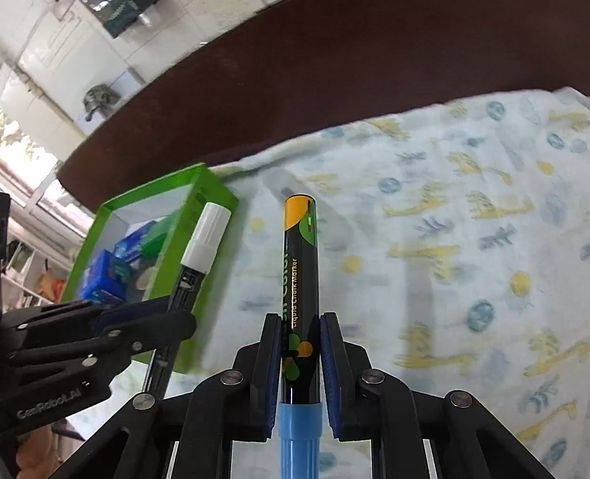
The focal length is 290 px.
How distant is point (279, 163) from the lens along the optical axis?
13.09 inches

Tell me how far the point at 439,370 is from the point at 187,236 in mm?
252

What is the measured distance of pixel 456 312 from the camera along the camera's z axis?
180 millimetres

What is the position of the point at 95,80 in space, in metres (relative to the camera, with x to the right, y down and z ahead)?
(-0.691, -0.553, 0.715)

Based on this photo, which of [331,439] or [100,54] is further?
[100,54]

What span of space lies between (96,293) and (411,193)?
0.38 metres

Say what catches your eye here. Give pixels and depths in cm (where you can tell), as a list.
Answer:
- green box (207, 188): 30.6 cm
- blue cap (299, 449): 9.6 cm
- white-capped marker (200, 254)

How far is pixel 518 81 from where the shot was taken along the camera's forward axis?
0.19 m

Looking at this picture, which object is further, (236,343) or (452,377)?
(236,343)

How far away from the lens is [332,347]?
9.5 cm

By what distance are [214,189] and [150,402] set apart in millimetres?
275

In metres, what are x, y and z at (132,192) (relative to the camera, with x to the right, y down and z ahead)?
(-0.235, -0.068, 0.369)

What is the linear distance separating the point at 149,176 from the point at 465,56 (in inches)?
16.90

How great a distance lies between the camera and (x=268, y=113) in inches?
11.27

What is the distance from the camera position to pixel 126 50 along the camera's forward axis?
64.2 cm

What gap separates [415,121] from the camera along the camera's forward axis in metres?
0.26

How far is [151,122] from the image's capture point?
0.999ft
